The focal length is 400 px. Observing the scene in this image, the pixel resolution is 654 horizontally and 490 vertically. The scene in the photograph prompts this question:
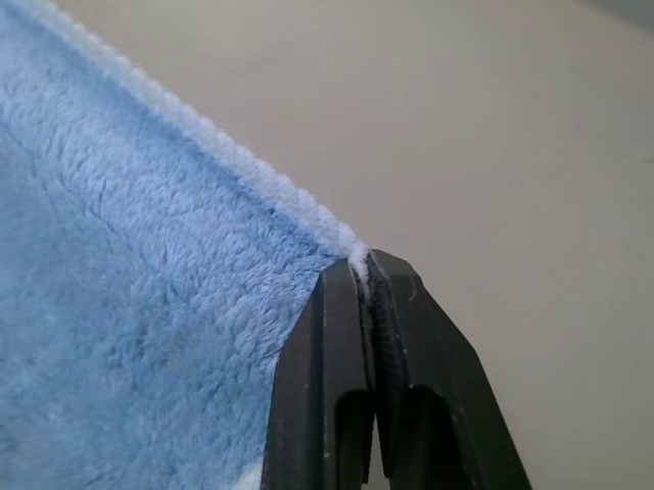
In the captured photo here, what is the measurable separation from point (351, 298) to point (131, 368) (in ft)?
0.193

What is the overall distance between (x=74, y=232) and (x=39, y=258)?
1.1 cm

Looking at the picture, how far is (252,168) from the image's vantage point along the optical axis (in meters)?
0.110

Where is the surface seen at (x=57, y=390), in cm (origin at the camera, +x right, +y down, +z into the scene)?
(-6.5, 3.6, 9.8)

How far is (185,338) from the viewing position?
3.86 inches

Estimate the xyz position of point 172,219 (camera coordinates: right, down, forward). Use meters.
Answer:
(-0.041, -0.007, 0.110)

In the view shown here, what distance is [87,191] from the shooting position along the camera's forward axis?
11.9 centimetres

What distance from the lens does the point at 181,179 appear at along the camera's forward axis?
0.368ft

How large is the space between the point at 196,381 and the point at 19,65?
0.419 feet

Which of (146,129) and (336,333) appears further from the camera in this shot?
(146,129)

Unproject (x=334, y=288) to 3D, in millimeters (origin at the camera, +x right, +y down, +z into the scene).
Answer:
(2, 9, 78)

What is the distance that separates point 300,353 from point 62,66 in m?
0.131

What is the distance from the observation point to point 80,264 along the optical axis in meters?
0.109

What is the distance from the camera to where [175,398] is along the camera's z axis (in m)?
0.093

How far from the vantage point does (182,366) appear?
95 millimetres

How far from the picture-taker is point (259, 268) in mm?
101

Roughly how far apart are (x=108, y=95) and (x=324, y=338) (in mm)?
108

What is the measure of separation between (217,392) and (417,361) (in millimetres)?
50

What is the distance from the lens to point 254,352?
94 millimetres

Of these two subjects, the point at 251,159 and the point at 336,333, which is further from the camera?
the point at 251,159

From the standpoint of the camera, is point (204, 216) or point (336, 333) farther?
point (204, 216)
